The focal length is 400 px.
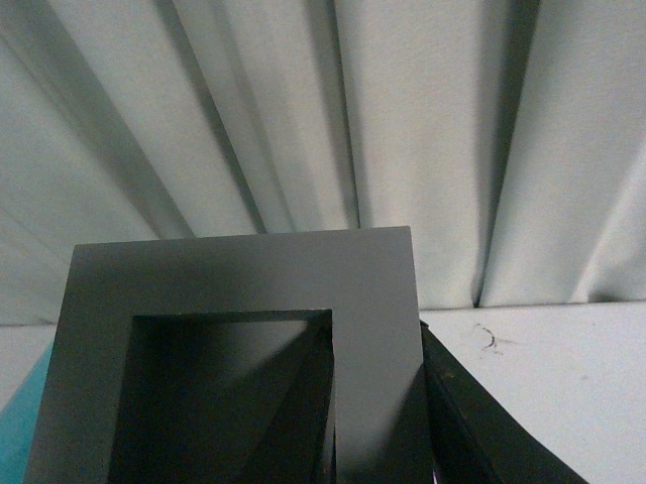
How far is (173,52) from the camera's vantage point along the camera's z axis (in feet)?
0.84

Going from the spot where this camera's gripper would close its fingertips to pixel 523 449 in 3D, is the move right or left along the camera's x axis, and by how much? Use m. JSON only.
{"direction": "right", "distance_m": 0.023}

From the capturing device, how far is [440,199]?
1.032ft

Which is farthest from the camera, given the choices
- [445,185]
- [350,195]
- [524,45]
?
[350,195]

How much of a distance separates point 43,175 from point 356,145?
0.27m

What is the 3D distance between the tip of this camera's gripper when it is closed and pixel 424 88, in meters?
0.20

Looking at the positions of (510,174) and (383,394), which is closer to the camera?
(383,394)

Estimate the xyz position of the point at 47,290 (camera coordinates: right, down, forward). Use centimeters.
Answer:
(-33.4, 5.4, 48.2)

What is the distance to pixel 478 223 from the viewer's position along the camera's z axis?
337 mm

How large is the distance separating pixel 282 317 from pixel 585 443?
1.152ft

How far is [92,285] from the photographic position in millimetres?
97

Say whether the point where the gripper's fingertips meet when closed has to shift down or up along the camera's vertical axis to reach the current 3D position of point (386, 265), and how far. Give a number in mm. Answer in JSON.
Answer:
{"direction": "up", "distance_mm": 18}

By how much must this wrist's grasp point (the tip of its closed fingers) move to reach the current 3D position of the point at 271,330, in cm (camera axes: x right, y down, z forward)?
(-2.1, -0.1, 0.2)

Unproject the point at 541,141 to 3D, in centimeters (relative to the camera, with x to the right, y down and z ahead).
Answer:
(14.1, -6.8, 25.8)

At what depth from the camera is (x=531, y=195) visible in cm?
29.3

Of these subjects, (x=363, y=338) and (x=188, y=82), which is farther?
(x=188, y=82)

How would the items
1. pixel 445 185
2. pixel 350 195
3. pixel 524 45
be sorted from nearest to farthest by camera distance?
1. pixel 524 45
2. pixel 445 185
3. pixel 350 195

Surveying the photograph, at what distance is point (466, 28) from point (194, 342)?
8.87 inches

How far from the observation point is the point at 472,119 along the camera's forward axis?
267 millimetres

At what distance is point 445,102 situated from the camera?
10.09 inches

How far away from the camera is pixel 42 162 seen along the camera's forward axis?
0.33 metres

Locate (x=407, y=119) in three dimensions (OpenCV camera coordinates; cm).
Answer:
(5.4, -8.3, 26.1)

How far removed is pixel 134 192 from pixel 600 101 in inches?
14.55

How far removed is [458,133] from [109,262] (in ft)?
0.79

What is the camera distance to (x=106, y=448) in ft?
0.28

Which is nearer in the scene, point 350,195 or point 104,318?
point 104,318

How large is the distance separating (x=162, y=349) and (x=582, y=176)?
290 millimetres
